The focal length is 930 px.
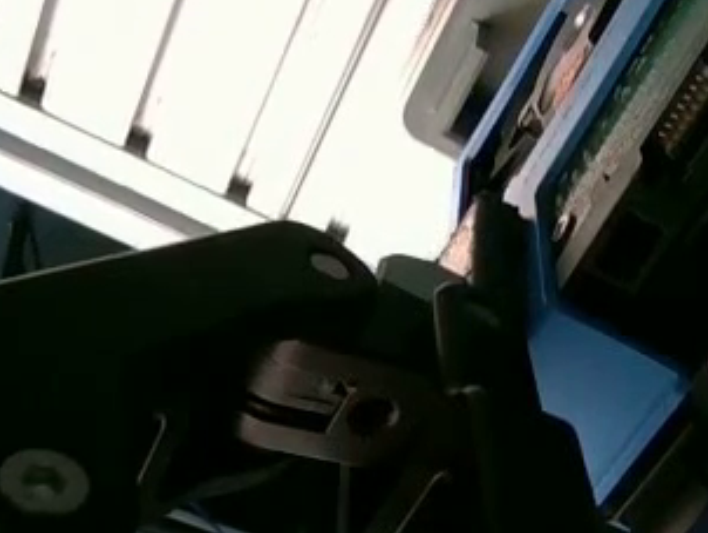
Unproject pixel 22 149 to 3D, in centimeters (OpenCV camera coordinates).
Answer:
(-12.1, -4.2, 37.6)

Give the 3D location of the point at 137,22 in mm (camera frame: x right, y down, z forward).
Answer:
(-73, -83, 348)

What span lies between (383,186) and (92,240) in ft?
3.221

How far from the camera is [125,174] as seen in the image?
1.221 ft

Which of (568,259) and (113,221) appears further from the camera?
(113,221)

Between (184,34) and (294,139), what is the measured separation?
51 mm

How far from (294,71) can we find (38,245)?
1021 mm

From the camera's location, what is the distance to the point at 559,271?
133mm

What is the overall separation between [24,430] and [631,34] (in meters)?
0.109

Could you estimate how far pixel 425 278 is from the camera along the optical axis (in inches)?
5.00

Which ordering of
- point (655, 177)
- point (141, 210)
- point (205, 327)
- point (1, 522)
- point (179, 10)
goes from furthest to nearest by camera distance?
point (141, 210) > point (179, 10) > point (655, 177) > point (205, 327) > point (1, 522)

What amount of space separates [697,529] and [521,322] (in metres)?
0.035

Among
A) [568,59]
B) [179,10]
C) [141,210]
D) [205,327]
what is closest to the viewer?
[205,327]

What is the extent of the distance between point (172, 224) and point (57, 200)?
0.141ft

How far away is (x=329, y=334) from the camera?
0.108 meters

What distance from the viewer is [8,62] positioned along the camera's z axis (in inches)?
14.19

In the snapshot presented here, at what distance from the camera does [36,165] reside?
14.77 inches

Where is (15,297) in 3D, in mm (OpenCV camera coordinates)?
(-31, 3, 91)

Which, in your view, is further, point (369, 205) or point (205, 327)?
point (369, 205)

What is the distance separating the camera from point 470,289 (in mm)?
119

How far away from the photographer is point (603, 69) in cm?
15.3

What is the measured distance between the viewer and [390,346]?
11.1 cm
